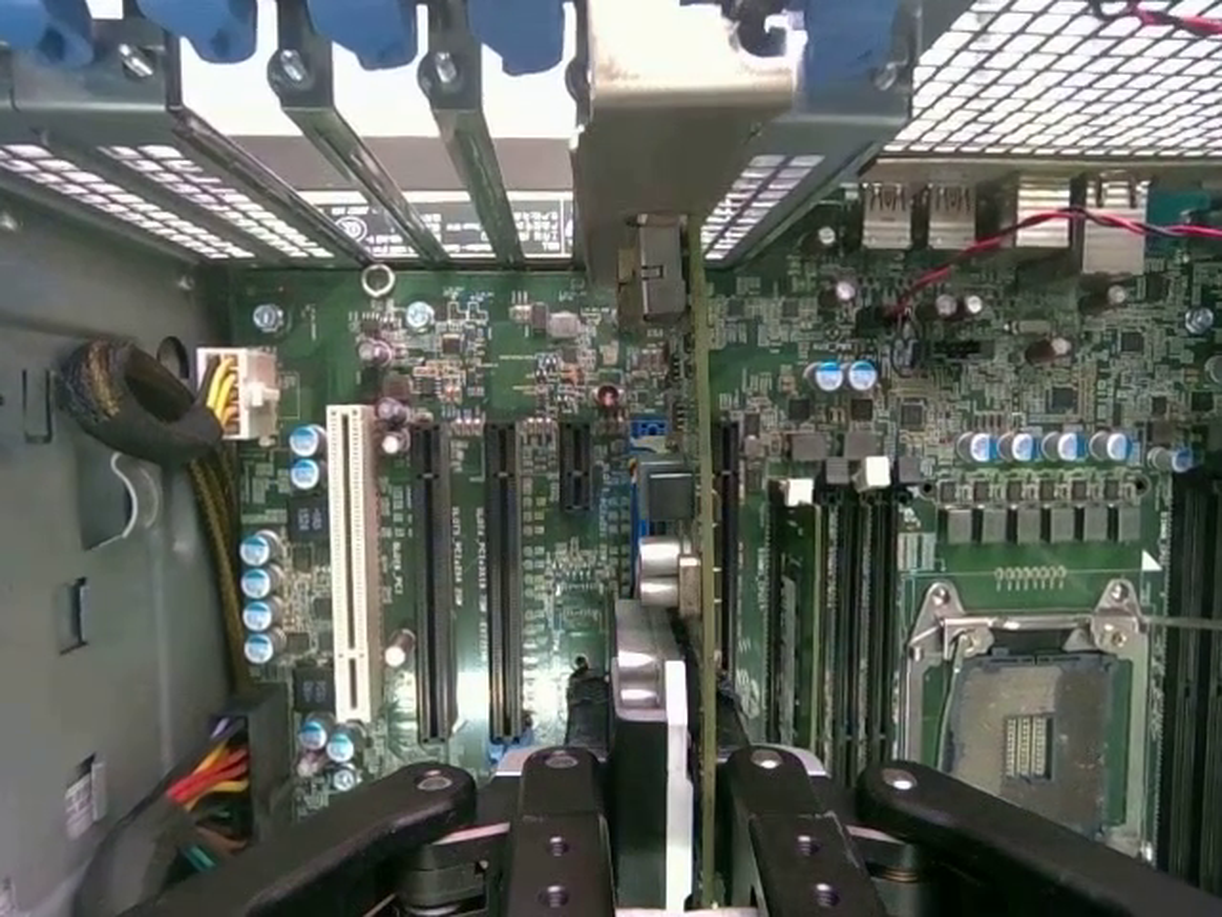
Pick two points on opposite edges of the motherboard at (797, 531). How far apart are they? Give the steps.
True size ≈ 27.4 cm
Edge pixels: (243, 503), (1170, 551)
Size in pixels = √((1170 - 243)² + (551 - 503)²) = 928 px
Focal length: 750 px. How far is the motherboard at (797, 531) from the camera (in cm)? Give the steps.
Distance = focal length · true size / size in pixels = 750 · 27.4 / 928 = 22.1 cm
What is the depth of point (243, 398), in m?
0.186
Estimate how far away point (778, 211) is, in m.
0.153
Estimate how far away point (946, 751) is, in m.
0.224
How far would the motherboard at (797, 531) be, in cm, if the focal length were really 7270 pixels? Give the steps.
Distance = focal length · true size / size in pixels = 7270 · 27.4 / 928 = 214.7 cm
